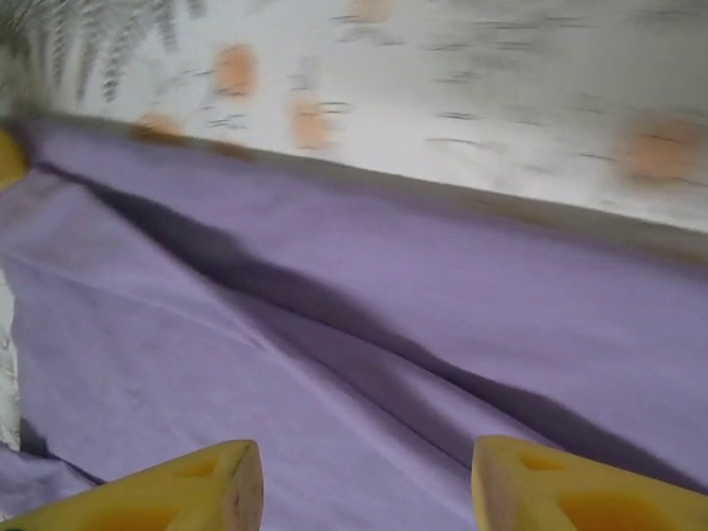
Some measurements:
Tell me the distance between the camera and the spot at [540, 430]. 158 mm.
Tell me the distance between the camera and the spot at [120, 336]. The camera is 266 mm from the spot at [120, 336].
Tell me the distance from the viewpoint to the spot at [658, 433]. Its depth is about 142 mm.
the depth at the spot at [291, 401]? The camera is 211 mm from the spot at [291, 401].
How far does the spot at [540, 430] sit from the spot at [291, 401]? It's about 92 mm.
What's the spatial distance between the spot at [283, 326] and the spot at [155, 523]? About 121 mm.
